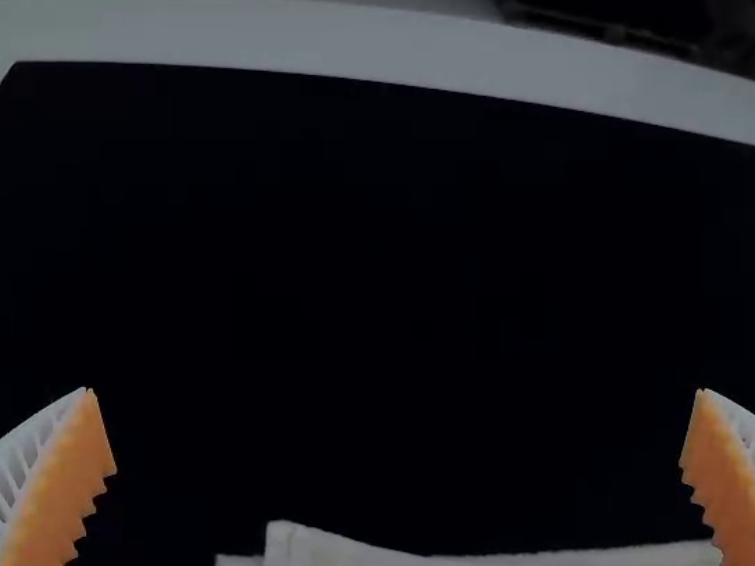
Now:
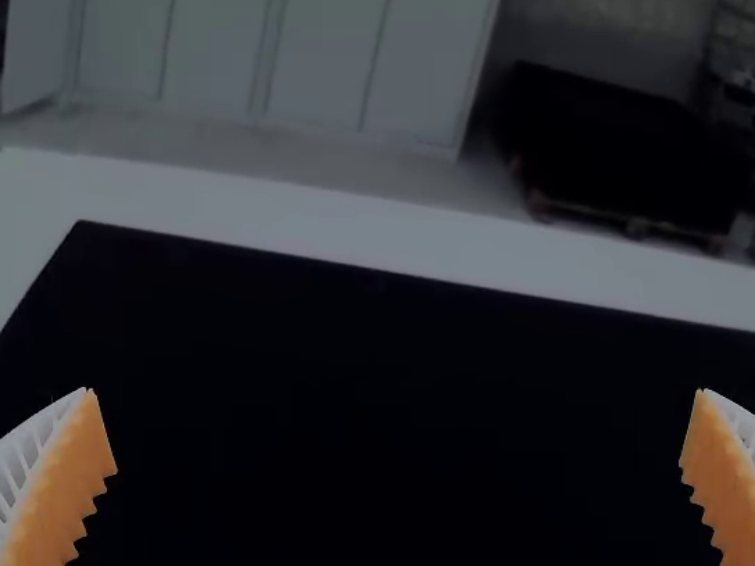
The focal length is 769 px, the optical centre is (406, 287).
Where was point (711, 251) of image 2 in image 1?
[691, 59]
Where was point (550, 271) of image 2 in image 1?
[533, 73]
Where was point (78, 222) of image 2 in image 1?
[15, 64]
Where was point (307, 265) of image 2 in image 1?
[265, 78]
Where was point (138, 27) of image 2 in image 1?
out of view
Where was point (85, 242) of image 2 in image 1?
[24, 81]
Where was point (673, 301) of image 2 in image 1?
[668, 108]
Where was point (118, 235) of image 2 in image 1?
[60, 69]
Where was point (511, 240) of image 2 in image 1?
[489, 42]
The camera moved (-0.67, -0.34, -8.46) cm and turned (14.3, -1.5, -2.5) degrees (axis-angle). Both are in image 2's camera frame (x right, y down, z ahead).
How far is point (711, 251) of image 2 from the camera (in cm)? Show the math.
Same point in image 1: (691, 59)
Lens distortion: too large to triangulate
Depth by eye: about 340.6 cm
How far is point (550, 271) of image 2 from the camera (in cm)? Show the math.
Same point in image 1: (533, 73)
Lens distortion: too large to triangulate
Depth by eye: about 104.4 cm
